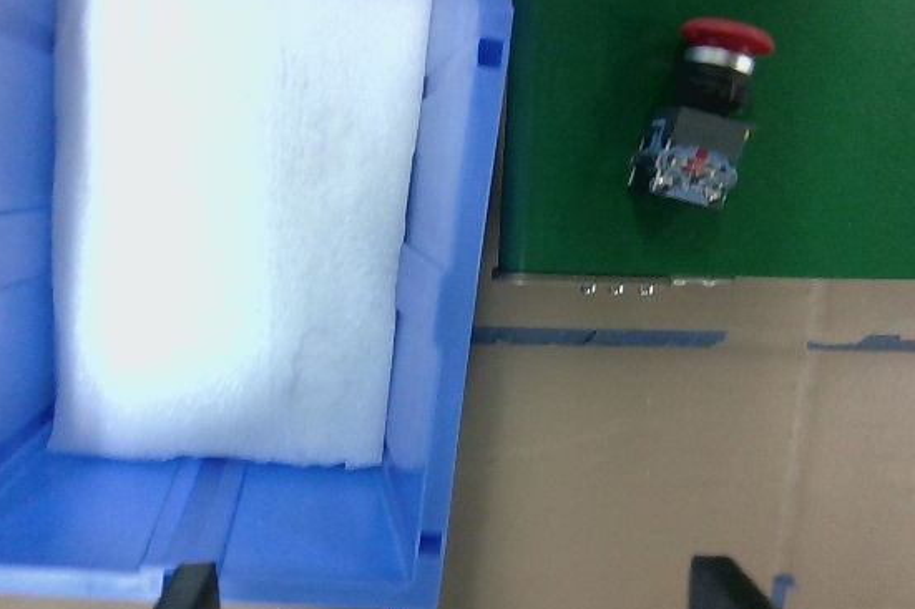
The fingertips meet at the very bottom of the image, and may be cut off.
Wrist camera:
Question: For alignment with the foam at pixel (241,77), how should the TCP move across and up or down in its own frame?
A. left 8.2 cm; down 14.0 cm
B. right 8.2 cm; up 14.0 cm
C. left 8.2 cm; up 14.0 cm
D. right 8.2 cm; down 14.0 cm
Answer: C

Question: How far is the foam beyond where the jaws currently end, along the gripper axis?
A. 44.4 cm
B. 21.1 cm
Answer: B

